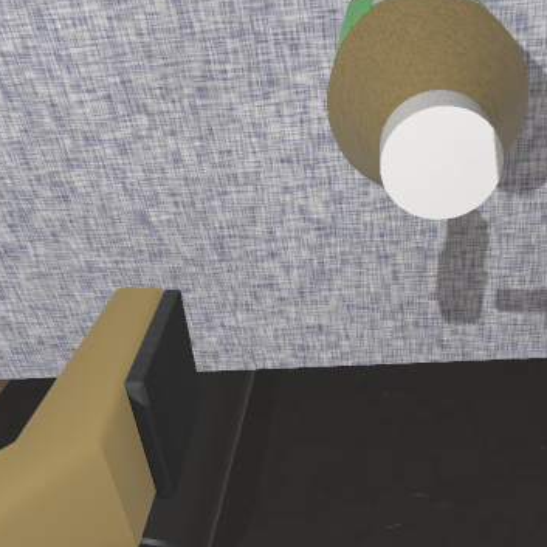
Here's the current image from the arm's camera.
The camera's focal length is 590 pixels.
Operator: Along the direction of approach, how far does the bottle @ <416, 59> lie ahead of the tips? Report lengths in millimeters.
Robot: 95 millimetres
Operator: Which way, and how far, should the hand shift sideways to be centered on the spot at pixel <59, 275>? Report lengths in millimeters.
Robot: 191 millimetres to the left
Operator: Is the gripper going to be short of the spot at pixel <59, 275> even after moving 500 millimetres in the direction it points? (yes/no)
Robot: no
